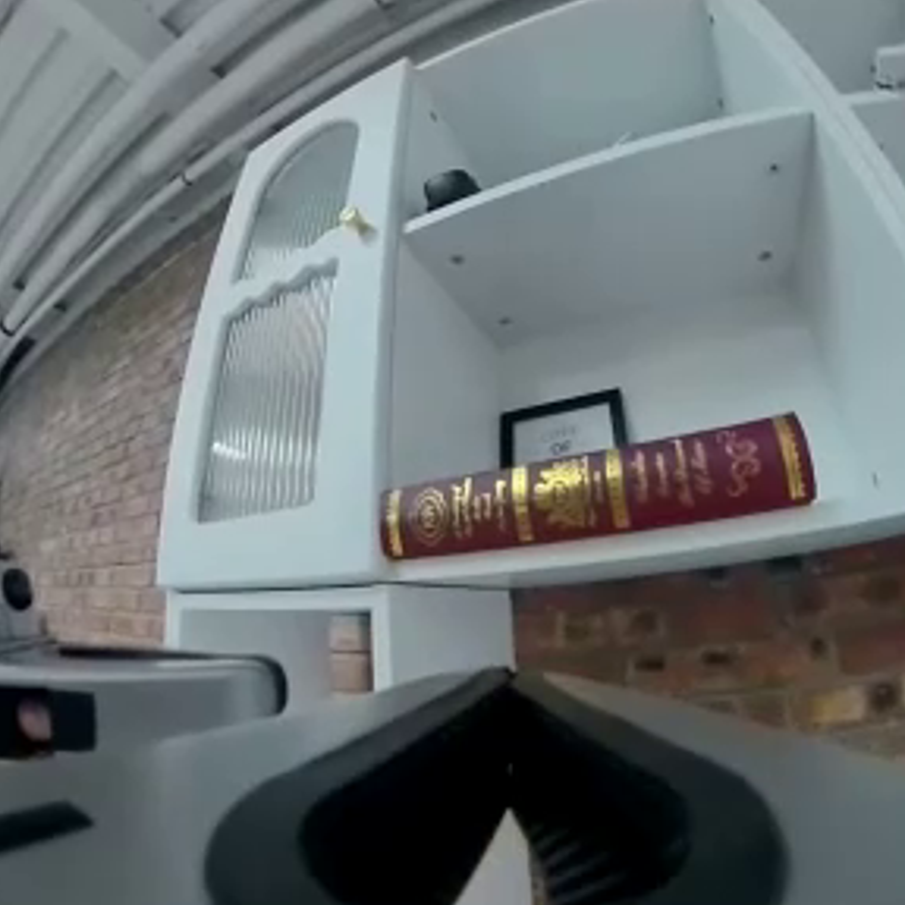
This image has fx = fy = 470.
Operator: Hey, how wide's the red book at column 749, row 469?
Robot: roughly 4.7cm
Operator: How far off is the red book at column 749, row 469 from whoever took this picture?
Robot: roughly 24.1cm
